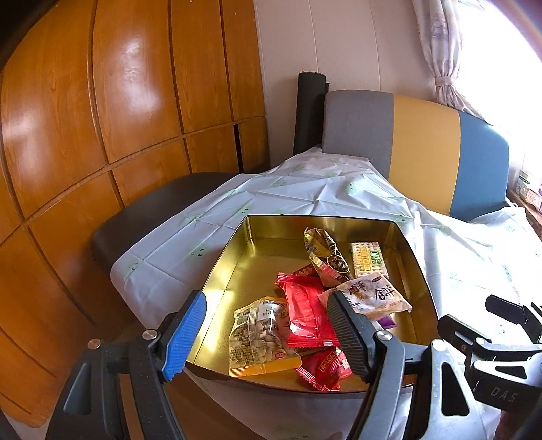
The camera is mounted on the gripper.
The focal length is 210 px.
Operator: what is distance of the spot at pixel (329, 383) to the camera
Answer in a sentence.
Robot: The camera sees the spot at pixel (329, 383) at a depth of 157mm.
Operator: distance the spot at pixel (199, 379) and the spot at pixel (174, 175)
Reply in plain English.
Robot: Straight-line distance, the spot at pixel (199, 379) to the spot at pixel (174, 175): 863mm.
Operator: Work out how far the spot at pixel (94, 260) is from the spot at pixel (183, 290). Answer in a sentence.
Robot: From the spot at pixel (94, 260) to the spot at pixel (183, 290) it is 584mm.
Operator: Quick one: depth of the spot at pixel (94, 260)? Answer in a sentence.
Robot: The image puts the spot at pixel (94, 260) at a depth of 581mm.
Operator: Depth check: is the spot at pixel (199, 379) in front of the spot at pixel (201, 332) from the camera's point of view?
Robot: yes
